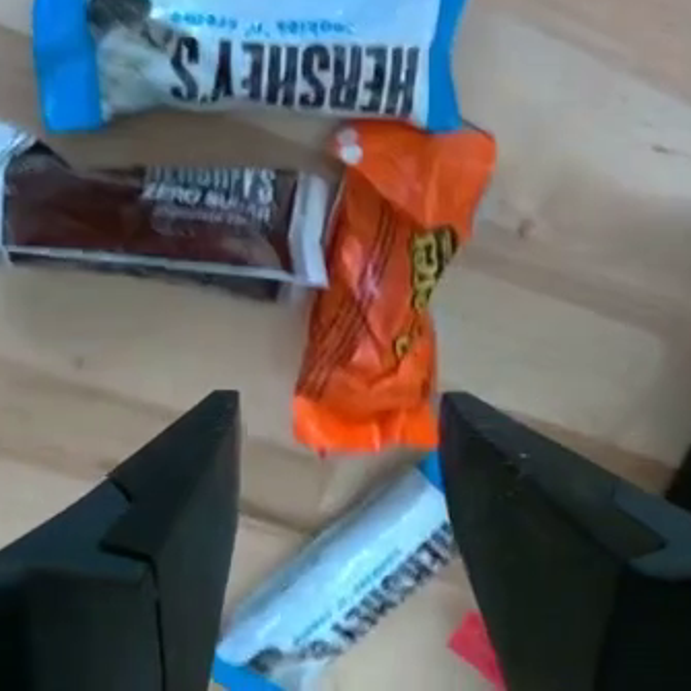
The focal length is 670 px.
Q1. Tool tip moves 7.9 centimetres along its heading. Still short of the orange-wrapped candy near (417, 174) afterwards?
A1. No.

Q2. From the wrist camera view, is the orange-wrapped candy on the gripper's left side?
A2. No.

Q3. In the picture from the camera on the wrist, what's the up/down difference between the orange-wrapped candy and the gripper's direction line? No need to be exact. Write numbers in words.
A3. Three centimetres up.

